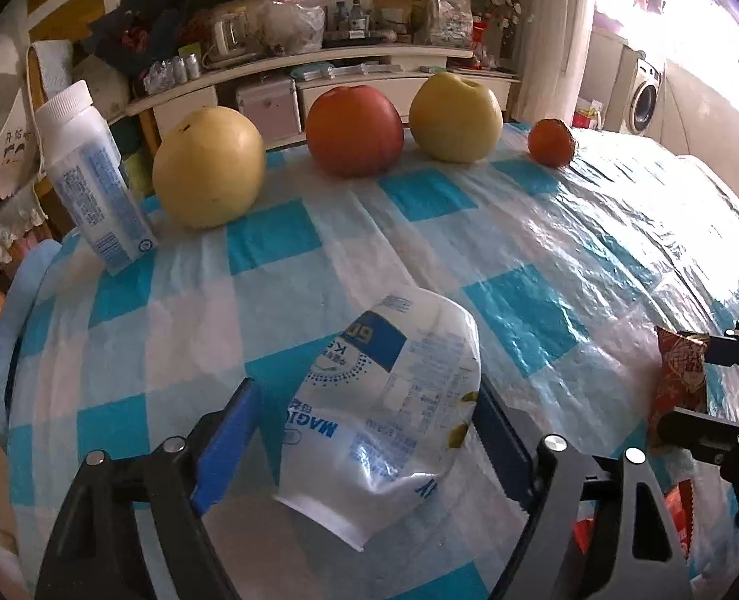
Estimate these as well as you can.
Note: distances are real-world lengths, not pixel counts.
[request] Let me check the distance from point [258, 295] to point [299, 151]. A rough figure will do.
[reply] My estimate is 166 mm.
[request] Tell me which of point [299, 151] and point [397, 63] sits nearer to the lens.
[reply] Point [299, 151] is nearer.
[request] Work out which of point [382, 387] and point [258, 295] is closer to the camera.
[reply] That's point [382, 387].
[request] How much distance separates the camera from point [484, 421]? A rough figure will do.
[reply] Close to 95 mm.
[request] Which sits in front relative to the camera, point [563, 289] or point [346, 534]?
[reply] Looks like point [346, 534].
